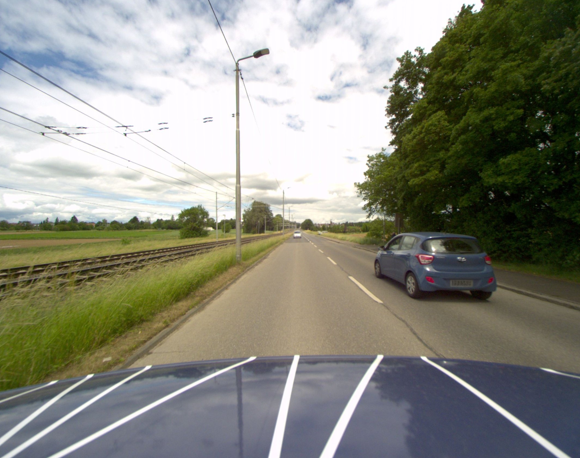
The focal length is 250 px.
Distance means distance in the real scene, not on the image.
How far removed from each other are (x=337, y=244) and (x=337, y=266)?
58.7 feet

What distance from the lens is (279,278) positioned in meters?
8.93

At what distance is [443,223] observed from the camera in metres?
19.3

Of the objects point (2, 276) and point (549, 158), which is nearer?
point (549, 158)

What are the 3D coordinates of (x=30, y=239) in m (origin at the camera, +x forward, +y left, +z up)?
(71.88, 73.07, -3.07)

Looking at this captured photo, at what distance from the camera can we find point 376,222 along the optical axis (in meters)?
33.6

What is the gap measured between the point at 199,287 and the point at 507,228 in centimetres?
1332

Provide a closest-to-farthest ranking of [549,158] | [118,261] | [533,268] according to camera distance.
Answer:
[533,268]
[549,158]
[118,261]

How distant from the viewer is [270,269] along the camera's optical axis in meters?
10.9

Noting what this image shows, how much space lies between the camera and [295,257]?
1530 centimetres

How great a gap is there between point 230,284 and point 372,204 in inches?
707

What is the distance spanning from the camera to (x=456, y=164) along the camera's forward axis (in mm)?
9784

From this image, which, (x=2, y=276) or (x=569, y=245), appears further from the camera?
(x=2, y=276)

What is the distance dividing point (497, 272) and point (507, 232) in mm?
10814

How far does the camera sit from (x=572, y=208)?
24.8ft

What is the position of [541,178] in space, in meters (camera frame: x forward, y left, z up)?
(8.12, -8.50, 1.70)

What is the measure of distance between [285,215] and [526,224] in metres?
33.9

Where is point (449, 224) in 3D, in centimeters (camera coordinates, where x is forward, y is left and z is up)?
(1668, -1099, 33)

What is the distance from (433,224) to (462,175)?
36.6 feet

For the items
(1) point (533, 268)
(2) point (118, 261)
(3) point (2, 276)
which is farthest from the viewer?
(2) point (118, 261)

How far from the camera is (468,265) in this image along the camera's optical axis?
3.76 metres

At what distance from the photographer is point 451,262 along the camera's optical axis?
4120 millimetres

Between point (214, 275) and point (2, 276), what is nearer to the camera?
point (214, 275)
